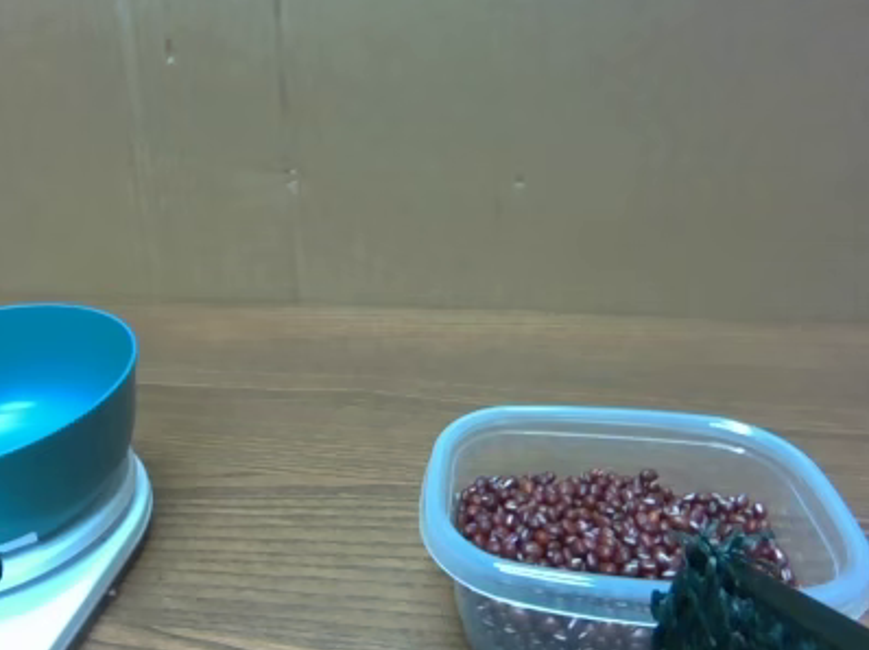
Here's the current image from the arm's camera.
Cutting the print down the middle and keeping only the right piece, would you still have most of the scale seen at (62, 570)?
A: no B: yes
Answer:
A
To centre the scale seen at (62, 570) by extending the frame, which side should I extend, right or left?
A: right B: left
Answer:
B
